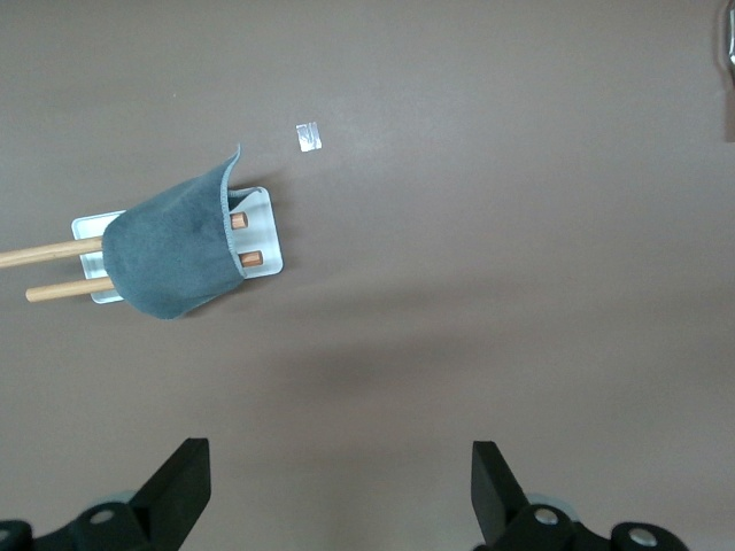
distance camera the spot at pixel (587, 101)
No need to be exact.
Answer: 21 inches
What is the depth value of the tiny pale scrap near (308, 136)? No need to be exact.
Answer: 21 inches
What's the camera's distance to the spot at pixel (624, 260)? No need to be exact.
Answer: 22 inches
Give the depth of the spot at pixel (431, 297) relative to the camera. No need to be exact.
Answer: 22 inches
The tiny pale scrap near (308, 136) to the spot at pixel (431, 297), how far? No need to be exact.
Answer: 10 inches
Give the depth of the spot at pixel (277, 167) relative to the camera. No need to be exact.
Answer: 21 inches
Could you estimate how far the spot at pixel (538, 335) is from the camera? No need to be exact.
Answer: 22 inches
